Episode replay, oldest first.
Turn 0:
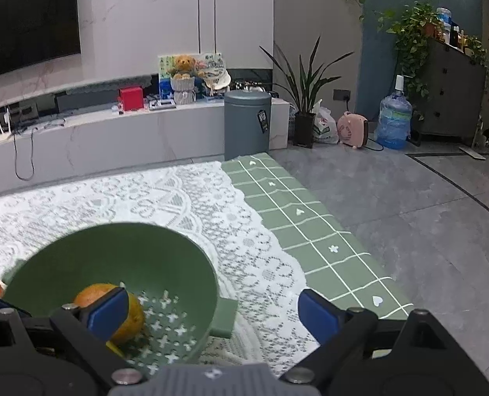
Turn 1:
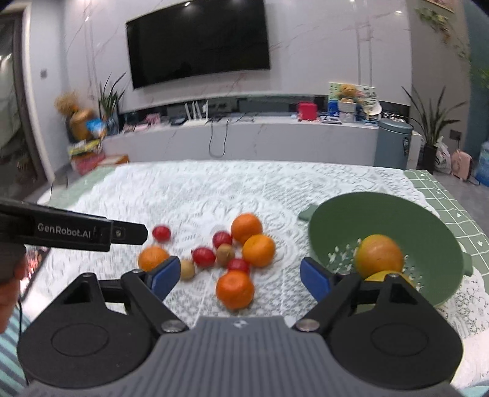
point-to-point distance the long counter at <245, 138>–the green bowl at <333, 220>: 142.8cm
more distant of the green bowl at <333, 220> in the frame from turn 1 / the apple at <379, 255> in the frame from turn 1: the green bowl
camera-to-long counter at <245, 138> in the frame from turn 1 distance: 161.4cm
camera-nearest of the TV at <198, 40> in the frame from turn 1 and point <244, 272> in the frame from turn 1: point <244, 272> in the frame from turn 1
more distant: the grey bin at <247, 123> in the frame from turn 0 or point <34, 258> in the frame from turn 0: the grey bin at <247, 123> in the frame from turn 0
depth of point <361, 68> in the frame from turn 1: 135.9cm
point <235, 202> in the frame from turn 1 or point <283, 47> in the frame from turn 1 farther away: point <283, 47> in the frame from turn 1
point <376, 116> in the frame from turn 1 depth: 143.0cm
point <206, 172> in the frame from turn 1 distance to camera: 59.0cm
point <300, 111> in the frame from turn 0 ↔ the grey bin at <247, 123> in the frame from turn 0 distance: 57.4cm
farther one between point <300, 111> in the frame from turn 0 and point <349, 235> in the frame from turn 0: point <300, 111> in the frame from turn 0
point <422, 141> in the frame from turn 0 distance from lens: 228.7cm
